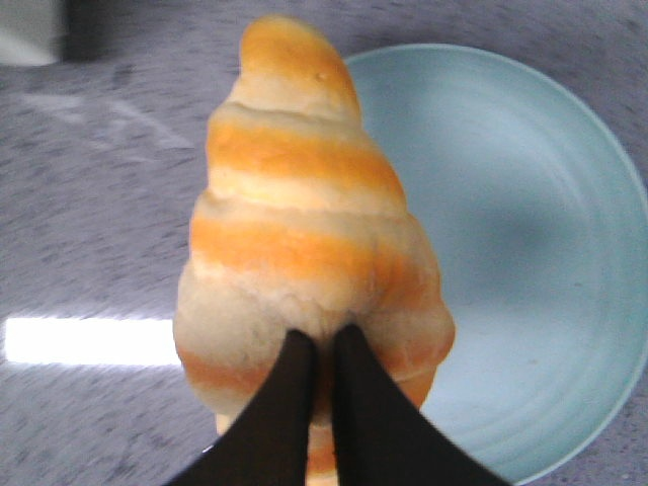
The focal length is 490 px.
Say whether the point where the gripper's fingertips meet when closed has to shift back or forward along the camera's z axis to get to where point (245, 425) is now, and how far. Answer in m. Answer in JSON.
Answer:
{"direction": "back", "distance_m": 0.041}

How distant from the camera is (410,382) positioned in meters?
0.131

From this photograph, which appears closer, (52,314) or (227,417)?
(227,417)

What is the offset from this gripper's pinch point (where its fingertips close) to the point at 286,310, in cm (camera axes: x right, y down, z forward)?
(-1.1, -1.3, 0.4)

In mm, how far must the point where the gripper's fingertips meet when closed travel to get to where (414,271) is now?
35

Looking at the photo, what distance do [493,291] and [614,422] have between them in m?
0.091

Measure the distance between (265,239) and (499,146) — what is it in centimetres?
16.0

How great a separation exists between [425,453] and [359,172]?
81mm

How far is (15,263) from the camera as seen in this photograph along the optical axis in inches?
9.63

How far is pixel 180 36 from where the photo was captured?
0.806 ft

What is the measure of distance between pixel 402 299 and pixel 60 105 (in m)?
0.205

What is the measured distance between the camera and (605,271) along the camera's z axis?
0.239 metres

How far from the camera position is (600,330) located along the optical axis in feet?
0.784

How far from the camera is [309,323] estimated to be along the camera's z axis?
0.393ft

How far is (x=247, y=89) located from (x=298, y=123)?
1.9 cm

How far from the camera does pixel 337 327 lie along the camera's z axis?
0.120 metres

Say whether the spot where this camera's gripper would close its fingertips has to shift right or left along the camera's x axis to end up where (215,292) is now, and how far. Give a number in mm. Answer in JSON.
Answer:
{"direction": "left", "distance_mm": 30}

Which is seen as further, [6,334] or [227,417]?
[6,334]

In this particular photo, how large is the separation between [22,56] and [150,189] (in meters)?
0.076

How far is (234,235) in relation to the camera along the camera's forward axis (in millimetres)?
127

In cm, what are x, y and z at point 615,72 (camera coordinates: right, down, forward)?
(14.2, -7.9, 24.8)

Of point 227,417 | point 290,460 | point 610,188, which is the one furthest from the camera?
point 610,188

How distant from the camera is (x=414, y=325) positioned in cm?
13.0

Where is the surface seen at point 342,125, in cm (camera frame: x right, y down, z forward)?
(0.4, -3.0, 13.8)

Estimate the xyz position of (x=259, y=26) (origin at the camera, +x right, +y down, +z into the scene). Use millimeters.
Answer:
(-20, -59, 144)

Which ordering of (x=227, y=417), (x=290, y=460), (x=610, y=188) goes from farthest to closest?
1. (x=610, y=188)
2. (x=227, y=417)
3. (x=290, y=460)

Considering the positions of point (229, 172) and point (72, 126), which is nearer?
point (229, 172)
